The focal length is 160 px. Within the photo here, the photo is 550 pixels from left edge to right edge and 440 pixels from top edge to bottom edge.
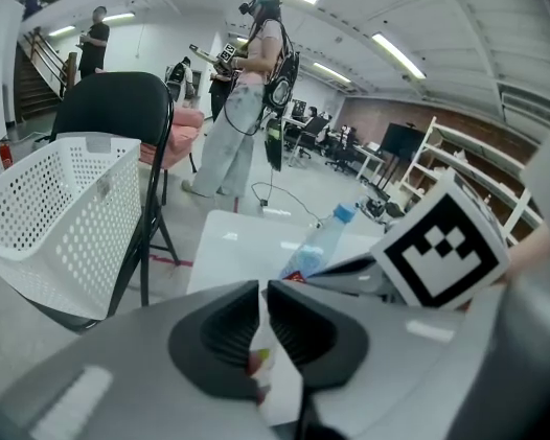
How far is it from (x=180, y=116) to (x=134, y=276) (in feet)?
3.980

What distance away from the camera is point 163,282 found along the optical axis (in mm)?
614

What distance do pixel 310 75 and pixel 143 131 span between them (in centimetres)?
601.7

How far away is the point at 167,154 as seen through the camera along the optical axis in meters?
0.834

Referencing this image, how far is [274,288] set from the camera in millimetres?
99

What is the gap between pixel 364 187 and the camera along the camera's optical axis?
337.9 centimetres

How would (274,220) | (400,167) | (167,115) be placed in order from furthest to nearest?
(400,167)
(274,220)
(167,115)

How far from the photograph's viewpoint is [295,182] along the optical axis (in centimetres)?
210.9

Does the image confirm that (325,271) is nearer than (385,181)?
Yes

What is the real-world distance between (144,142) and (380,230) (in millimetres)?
2337

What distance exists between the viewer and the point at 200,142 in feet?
7.024

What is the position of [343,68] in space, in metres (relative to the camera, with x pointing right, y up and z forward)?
(2.132, 4.333, 3.217)

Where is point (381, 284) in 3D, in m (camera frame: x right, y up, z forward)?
(0.086, -0.054, 0.113)

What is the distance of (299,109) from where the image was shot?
267.1 cm

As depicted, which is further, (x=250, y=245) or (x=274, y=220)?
(x=274, y=220)

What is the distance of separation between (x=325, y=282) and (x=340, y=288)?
25 millimetres

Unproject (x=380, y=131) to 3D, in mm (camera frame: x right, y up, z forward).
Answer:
(3060, 2439, 3660)

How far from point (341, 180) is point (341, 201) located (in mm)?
1189

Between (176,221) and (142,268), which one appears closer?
(142,268)

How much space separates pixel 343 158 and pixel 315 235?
4.268 meters

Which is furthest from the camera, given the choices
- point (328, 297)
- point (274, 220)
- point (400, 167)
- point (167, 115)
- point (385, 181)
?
point (385, 181)

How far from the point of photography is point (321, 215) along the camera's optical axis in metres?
1.619

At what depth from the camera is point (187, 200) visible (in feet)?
3.584
